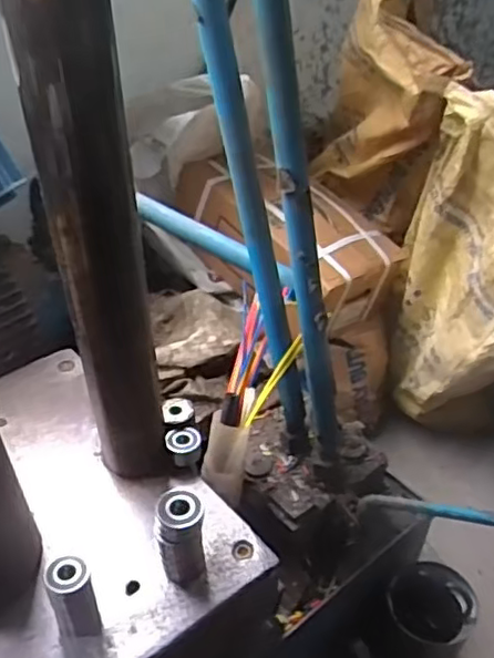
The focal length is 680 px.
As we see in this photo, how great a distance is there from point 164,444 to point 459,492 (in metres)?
0.74

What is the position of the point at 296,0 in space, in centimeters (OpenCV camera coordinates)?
(9.7, -60.9, 136.4)

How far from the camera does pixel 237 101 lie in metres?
0.60

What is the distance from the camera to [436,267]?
3.773 ft

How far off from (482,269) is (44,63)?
750 mm

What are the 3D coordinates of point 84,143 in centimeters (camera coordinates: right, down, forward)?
(-10.4, -11.7, 46.3)

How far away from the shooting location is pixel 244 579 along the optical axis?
591 millimetres

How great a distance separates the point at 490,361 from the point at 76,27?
80.9 cm

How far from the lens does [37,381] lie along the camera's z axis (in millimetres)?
782

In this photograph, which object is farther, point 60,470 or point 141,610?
point 60,470

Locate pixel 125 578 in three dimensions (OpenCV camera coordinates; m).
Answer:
(-0.108, 0.226, 0.592)

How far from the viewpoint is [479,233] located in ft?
3.53

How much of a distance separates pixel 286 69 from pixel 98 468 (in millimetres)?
413

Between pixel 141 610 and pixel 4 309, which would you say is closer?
pixel 141 610

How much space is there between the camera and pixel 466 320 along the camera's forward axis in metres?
1.06

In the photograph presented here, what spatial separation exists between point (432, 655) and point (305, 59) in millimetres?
1143

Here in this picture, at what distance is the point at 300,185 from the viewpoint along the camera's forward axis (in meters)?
0.57

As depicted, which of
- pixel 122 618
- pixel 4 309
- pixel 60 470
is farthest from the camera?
pixel 4 309

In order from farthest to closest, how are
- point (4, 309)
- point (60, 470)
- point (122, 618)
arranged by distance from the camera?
point (4, 309)
point (60, 470)
point (122, 618)

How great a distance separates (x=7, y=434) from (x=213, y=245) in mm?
311

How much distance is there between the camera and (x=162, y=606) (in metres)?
0.57

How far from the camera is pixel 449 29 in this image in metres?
1.75
